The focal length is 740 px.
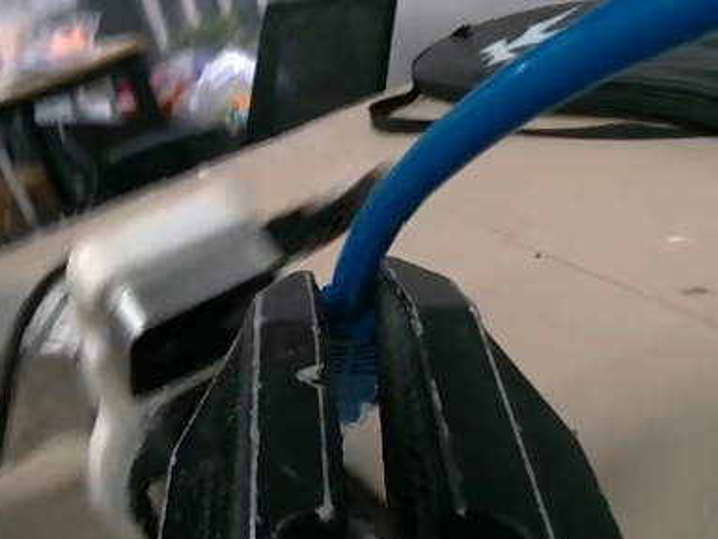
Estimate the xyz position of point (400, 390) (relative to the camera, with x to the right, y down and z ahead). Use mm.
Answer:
(4, 12, 75)

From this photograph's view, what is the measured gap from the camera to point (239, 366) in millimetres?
74

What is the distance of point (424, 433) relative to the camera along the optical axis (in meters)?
0.067

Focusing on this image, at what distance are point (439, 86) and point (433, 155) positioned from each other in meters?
0.625

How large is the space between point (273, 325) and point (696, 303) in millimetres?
309

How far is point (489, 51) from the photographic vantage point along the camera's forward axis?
68.8 centimetres

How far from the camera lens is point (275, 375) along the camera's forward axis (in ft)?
0.233

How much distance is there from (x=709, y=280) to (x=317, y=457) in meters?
0.336

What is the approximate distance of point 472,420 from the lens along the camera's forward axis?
0.221 ft

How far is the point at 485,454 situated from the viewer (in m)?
0.065

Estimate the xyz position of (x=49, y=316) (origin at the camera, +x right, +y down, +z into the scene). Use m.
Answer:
(-0.108, 0.017, 0.249)

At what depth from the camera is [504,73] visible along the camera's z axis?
0.222 ft

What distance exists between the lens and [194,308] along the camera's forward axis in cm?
16.8

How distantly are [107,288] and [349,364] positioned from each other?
90 millimetres

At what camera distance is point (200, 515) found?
62mm

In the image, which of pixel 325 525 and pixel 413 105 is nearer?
pixel 325 525

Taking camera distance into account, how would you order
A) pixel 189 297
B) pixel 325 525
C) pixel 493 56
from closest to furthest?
pixel 325 525 → pixel 189 297 → pixel 493 56

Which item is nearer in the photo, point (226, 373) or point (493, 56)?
point (226, 373)

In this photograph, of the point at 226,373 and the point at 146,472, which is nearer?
the point at 226,373

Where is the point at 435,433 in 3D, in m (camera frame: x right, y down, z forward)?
(0.006, 0.014, 0.066)

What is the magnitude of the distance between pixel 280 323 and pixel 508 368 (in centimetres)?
2.4

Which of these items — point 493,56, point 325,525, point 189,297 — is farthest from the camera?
point 493,56
